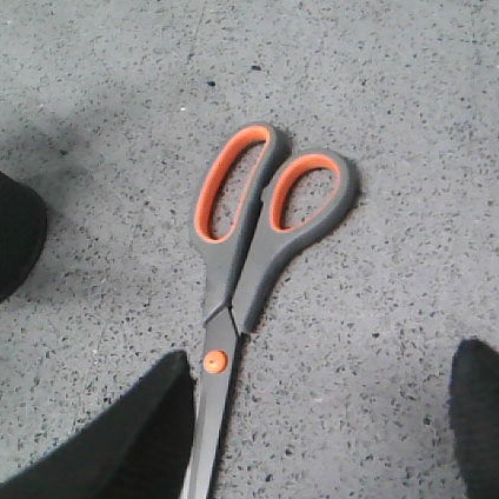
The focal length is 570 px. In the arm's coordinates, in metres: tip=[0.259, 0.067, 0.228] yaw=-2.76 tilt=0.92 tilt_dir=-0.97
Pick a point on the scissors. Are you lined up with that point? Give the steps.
Scissors: pixel (246, 259)
Spot straight below the gripper: (419, 467)
Gap right in the image ≈ -0.066 m
Gap up in the image ≈ 0.091 m
Image right, in the arm's axes = (cos(yaw), sin(yaw)) = (cos(-2.76), sin(-2.76)) = (-0.928, -0.372)
Image up, in the arm's axes = (-sin(yaw), cos(yaw)) = (0.372, -0.928)
Move = gap right × image right + gap up × image up = -0.066 × (-0.928, -0.372) + 0.091 × (0.372, -0.928) = (0.095, -0.060) m
Goal = tip + move = (0.259, 0.067) + (0.095, -0.060) = (0.354, 0.007) m
Distance to move = √(0.095² + (-0.060)²) = 0.112 m
Lined up (within 0.02 m)? 0.112 ≥ 0.02, so no
